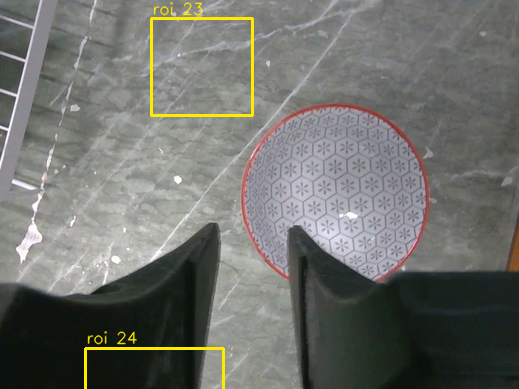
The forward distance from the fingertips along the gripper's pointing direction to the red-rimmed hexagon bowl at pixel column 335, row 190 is 2.8 inches.
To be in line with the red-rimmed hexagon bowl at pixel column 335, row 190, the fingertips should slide 2.2 inches to the right.
